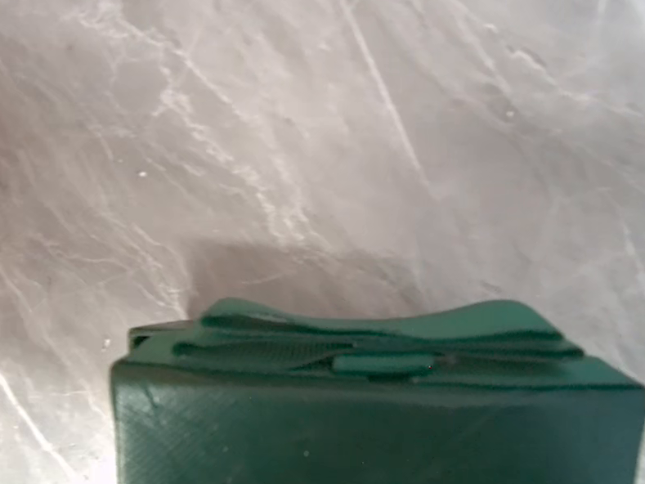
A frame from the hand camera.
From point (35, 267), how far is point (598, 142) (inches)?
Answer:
That's roughly 7.1 inches.
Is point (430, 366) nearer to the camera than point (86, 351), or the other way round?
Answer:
Looks like point (430, 366).
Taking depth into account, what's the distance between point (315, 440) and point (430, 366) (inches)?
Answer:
Estimated: 0.8 inches.
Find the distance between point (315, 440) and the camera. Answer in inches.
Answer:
The depth is 3.3 inches.
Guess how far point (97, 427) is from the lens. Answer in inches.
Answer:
Maybe 7.3 inches.
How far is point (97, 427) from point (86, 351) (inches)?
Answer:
Around 0.9 inches.
